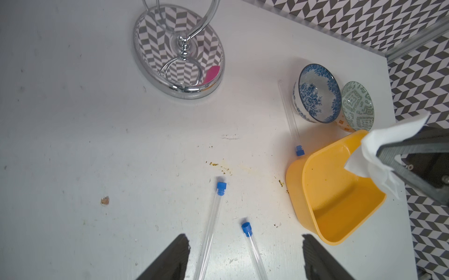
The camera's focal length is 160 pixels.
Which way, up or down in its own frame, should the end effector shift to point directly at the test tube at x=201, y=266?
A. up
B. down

B. down

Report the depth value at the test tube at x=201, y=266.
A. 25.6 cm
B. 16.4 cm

A. 25.6 cm

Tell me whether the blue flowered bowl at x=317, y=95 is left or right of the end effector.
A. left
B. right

B. right

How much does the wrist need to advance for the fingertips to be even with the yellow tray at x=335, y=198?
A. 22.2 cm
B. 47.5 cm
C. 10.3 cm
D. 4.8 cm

A. 22.2 cm

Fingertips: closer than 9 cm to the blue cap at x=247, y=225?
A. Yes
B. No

B. No

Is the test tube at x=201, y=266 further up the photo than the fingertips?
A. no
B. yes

A. no

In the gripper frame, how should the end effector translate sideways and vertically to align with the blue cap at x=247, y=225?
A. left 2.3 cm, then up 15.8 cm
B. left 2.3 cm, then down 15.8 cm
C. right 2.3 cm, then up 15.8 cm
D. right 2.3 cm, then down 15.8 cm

D. right 2.3 cm, then down 15.8 cm

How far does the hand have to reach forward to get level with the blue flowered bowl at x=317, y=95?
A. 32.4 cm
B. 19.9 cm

A. 32.4 cm

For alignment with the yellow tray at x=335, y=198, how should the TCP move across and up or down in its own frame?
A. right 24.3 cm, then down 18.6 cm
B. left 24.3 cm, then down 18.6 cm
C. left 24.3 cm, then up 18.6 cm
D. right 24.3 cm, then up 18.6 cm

A. right 24.3 cm, then down 18.6 cm

